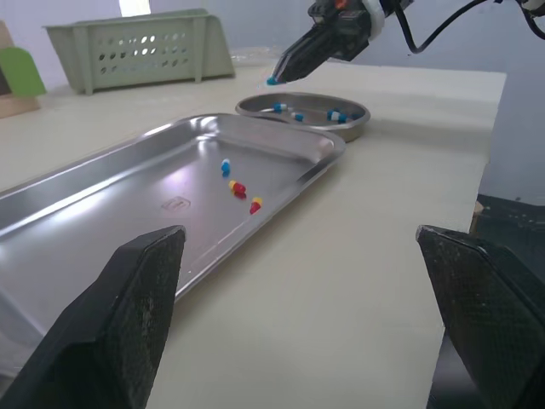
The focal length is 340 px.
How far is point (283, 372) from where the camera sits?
154mm

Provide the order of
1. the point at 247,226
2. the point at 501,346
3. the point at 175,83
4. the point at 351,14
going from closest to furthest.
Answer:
the point at 501,346
the point at 247,226
the point at 351,14
the point at 175,83

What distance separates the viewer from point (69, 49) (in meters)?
0.566

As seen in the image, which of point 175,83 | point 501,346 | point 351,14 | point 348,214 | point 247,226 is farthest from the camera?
point 175,83

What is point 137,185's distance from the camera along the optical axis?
308 millimetres

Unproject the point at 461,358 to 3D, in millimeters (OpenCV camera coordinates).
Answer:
(45, 37, 80)

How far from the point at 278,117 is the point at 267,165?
0.304ft

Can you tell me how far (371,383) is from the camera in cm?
14.8

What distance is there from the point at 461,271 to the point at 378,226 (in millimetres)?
164

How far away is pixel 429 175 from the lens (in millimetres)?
301

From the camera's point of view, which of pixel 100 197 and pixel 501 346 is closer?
pixel 501 346

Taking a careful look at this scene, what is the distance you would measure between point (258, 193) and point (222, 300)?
115 millimetres

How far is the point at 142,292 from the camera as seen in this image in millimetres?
70

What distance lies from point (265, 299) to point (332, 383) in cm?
5.8

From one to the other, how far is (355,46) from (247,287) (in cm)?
26.9

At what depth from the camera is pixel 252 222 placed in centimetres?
21.1

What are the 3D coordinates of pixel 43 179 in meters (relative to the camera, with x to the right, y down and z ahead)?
(-0.194, -0.022, 0.280)

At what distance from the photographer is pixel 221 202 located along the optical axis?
277 millimetres

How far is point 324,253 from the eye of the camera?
0.220 meters

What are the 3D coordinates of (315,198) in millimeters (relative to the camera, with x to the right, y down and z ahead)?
(35, -5, 275)

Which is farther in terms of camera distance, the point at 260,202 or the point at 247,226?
the point at 260,202

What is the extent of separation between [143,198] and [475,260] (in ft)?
0.866

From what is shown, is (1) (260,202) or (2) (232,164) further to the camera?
(2) (232,164)
